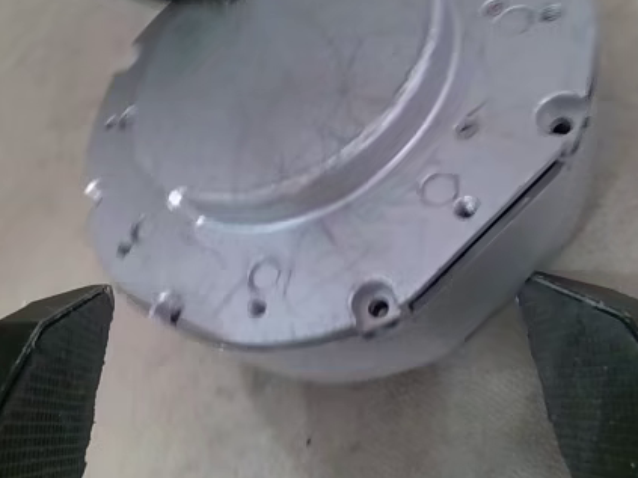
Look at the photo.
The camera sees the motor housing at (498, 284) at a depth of 0.10 metres.
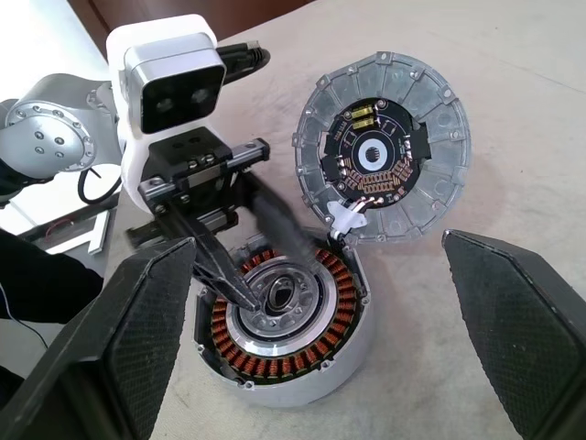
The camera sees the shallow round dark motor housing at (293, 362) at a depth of 0.16 metres.
